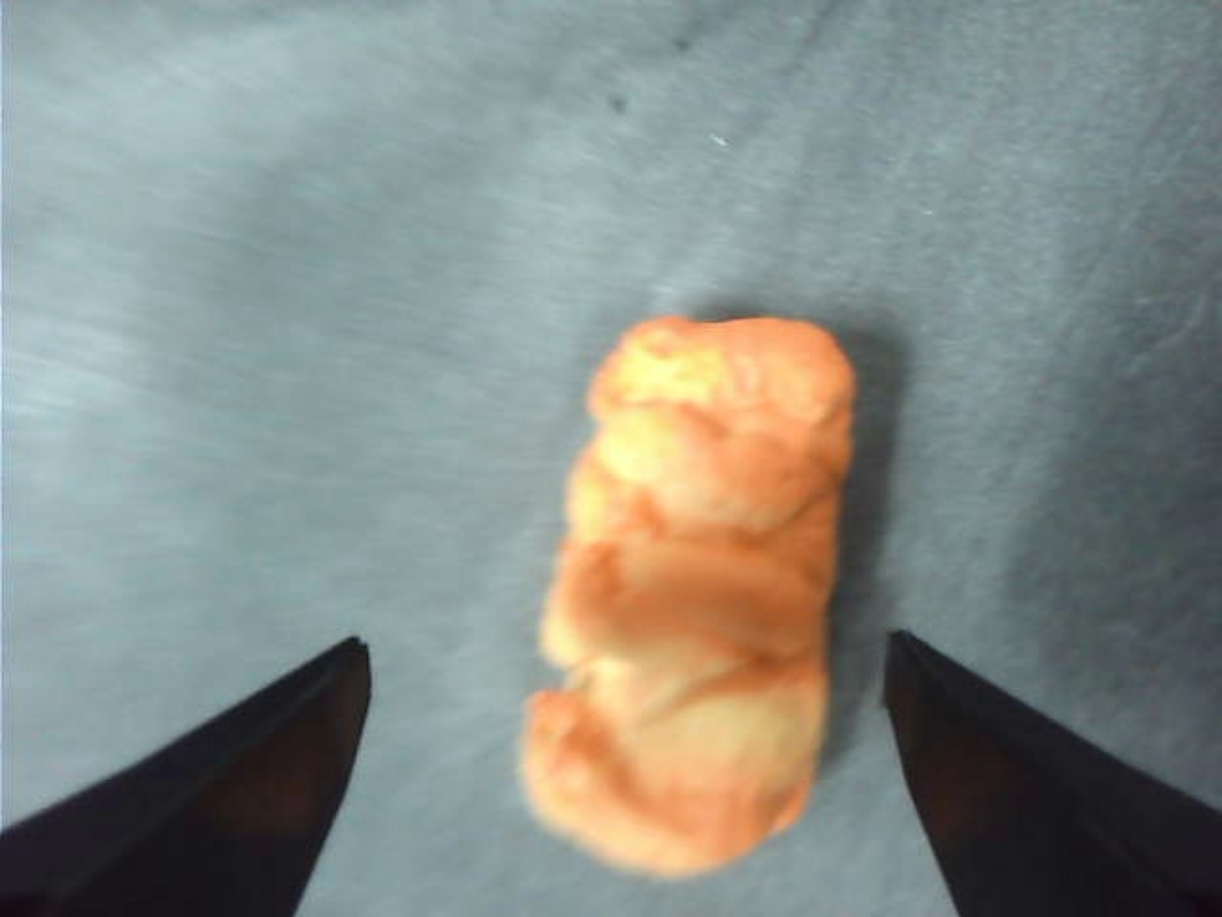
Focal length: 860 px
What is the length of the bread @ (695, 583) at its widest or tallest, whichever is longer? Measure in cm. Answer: 10.9
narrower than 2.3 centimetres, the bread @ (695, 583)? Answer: No.
